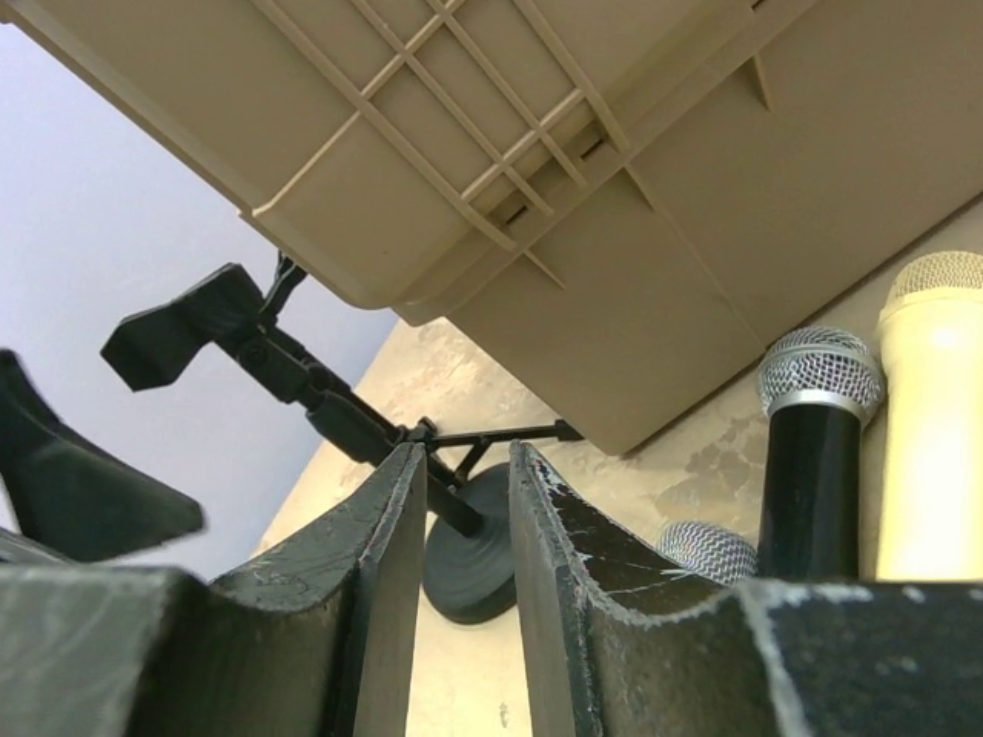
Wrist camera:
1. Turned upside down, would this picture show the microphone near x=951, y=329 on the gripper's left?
yes
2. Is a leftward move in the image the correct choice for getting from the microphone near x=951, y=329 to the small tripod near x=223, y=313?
yes
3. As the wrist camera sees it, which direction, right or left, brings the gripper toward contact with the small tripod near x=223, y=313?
left
